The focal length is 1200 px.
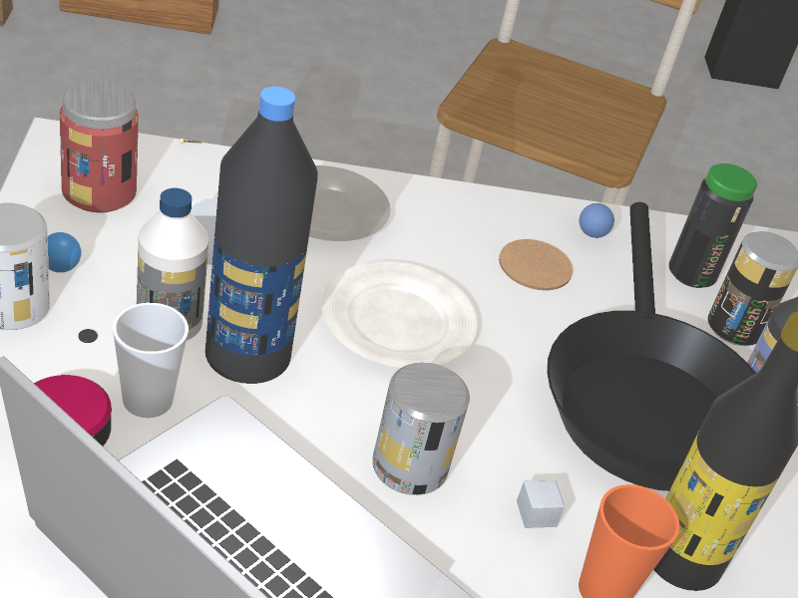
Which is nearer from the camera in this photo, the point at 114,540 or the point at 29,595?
the point at 114,540

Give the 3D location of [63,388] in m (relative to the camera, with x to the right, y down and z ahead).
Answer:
(-0.311, 0.083, 1.108)

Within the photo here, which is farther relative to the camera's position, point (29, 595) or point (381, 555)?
point (381, 555)

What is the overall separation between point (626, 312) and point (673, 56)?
1.529 meters

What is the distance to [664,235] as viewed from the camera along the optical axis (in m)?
1.508

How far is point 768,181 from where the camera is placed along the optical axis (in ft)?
11.241

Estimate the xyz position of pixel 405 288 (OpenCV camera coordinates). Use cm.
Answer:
(0.7, -1.2, 134.0)

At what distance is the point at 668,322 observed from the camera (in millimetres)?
1316

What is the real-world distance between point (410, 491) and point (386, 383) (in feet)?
0.487

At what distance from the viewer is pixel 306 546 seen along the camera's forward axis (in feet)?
3.442

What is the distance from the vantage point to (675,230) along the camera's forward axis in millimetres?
1520

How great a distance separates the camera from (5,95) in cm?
312.6

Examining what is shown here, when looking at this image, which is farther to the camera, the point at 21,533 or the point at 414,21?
the point at 414,21

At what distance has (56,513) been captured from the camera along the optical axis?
0.971 meters

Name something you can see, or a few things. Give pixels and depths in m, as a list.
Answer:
- pan [639,380]: 1.293 m
- jar [99,146]: 1.292 m

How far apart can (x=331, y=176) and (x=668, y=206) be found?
6.440 feet

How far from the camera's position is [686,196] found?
10.823 feet

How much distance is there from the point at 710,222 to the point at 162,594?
0.781m
